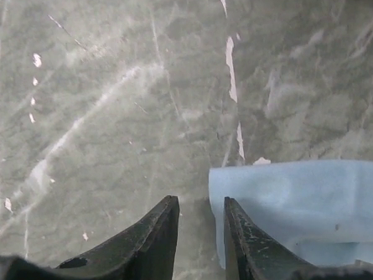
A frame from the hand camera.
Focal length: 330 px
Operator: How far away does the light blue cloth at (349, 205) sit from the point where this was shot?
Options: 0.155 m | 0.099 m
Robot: 0.155 m
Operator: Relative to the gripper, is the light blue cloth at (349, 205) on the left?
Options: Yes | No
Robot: No
